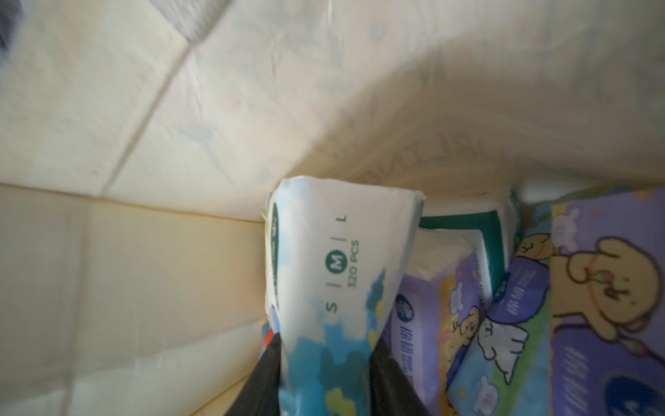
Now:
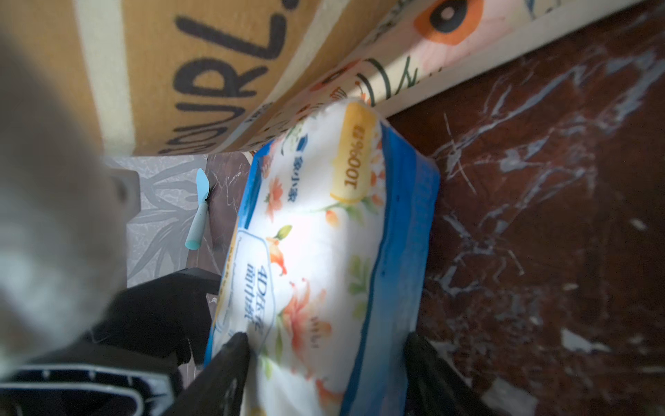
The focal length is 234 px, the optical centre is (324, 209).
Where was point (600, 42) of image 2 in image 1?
out of view
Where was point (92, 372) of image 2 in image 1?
moved
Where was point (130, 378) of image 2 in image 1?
moved
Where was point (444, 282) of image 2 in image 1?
out of view
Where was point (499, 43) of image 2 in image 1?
out of view
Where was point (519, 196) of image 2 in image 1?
out of view
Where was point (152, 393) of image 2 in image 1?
moved
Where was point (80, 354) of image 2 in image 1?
moved
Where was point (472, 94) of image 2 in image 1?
out of view
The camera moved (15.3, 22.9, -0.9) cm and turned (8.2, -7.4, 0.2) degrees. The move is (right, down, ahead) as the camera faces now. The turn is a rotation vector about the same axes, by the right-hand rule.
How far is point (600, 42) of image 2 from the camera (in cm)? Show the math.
Same point in image 1: out of view, so can't triangulate
Depth ≈ 8.0 cm
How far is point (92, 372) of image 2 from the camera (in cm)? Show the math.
Same point in image 1: it moved, so can't triangulate
Depth ≈ 8.5 cm
